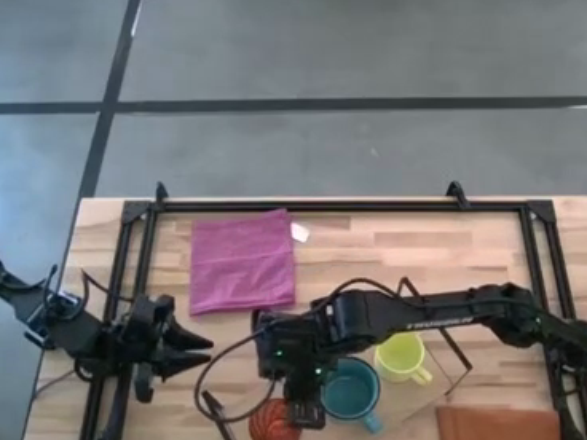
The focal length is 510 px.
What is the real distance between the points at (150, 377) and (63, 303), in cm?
18.3
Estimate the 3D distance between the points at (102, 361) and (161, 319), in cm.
11.2
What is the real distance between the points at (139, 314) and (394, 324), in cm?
35.8
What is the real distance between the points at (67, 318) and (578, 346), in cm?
80.2
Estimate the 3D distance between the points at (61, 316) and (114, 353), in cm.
10.1
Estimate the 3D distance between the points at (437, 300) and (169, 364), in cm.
40.9
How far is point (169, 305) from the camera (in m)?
0.817
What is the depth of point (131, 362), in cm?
75.9
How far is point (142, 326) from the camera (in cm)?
71.9
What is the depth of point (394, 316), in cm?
65.6
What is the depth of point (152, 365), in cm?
71.9
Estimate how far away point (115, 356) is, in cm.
74.9
